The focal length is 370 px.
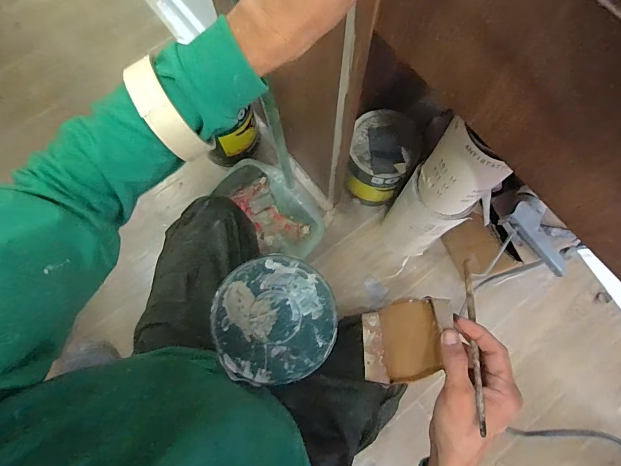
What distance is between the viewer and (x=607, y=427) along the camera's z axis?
84.4cm

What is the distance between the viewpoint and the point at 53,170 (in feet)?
0.95

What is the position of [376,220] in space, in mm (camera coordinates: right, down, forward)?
(170, -32, 944)

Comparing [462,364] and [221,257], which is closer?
[462,364]

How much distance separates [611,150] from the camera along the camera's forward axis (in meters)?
0.28

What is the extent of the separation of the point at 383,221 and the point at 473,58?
0.61m

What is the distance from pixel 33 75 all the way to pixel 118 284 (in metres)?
0.73

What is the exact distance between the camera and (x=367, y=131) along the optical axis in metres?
0.81

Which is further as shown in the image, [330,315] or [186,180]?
[186,180]

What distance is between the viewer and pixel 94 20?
1.17m

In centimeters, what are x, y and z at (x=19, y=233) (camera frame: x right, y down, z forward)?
(-19.2, 0.1, 25.0)

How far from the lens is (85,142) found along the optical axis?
29.2cm

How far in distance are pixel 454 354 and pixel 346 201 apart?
0.63 metres

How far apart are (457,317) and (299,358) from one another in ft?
0.71

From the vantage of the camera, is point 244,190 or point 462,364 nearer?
point 462,364

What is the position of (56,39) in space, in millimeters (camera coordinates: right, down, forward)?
(-772, -589, 1149)

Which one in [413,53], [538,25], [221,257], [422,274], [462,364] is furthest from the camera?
[422,274]

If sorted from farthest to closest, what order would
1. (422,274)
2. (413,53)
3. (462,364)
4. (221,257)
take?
1. (422,274)
2. (221,257)
3. (413,53)
4. (462,364)

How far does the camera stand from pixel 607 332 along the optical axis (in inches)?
34.09

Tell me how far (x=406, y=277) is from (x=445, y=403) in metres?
0.59

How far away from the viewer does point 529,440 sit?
822 millimetres

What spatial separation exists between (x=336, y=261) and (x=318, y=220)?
0.14m

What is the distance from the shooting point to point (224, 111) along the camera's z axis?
0.984ft
